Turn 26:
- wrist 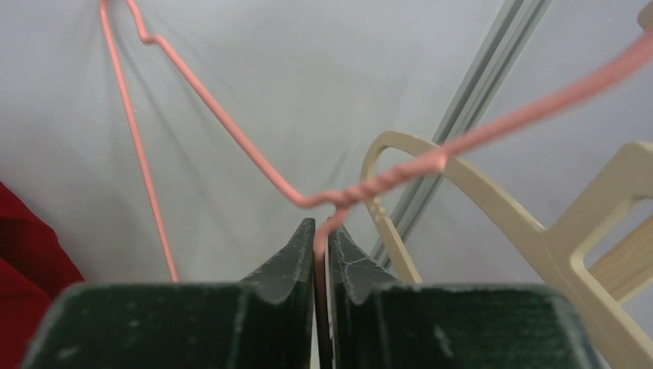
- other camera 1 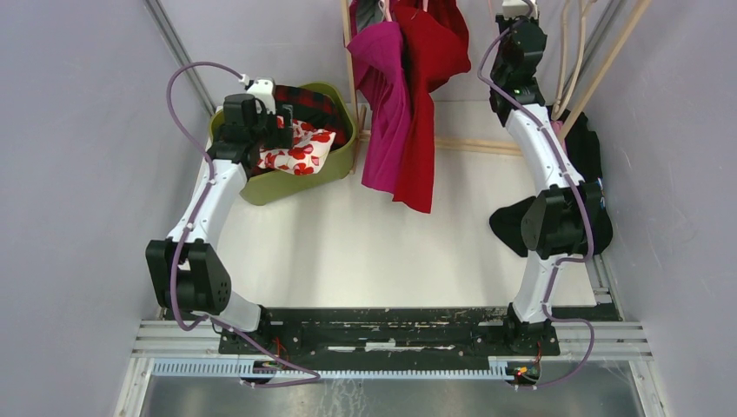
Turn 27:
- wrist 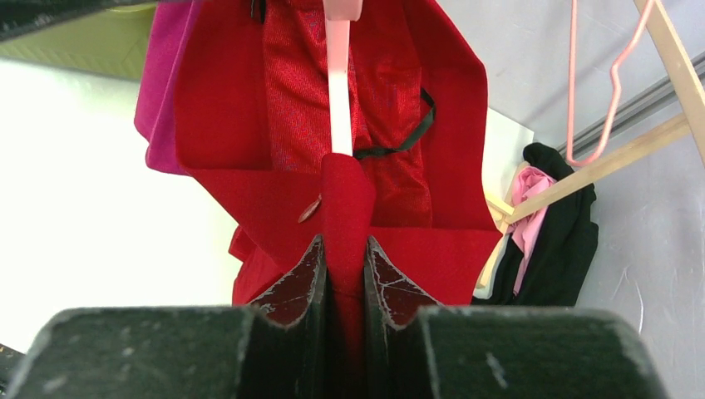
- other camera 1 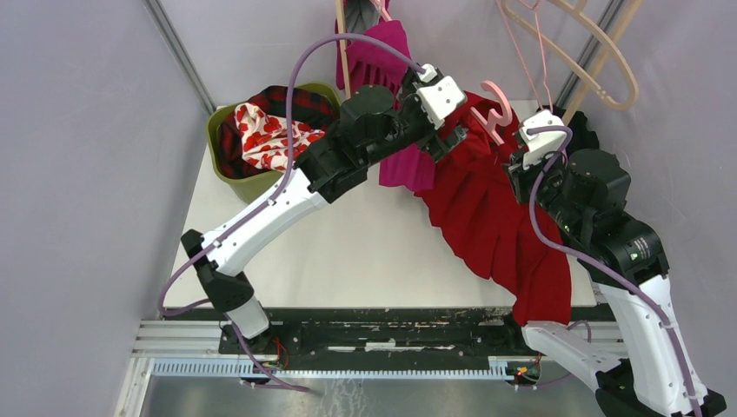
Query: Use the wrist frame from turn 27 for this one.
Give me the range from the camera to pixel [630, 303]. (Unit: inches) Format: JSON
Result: {"answer_in": 18.3}
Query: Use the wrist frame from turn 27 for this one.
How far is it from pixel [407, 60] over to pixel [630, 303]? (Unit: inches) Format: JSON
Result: {"answer_in": 18.2}
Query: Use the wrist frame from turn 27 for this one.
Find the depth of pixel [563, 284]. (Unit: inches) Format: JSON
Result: {"answer_in": 20.8}
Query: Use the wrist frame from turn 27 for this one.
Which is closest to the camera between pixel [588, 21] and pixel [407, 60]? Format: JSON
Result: {"answer": "pixel [407, 60]"}
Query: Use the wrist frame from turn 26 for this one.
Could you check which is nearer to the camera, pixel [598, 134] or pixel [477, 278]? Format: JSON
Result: {"answer": "pixel [598, 134]"}
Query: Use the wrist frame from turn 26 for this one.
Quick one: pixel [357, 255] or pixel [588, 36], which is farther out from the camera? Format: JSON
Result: {"answer": "pixel [588, 36]"}
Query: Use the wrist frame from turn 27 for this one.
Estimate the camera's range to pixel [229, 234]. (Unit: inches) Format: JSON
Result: {"answer_in": 20.5}
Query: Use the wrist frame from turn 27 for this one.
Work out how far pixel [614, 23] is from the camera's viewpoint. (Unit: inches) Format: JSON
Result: {"answer_in": 21.1}
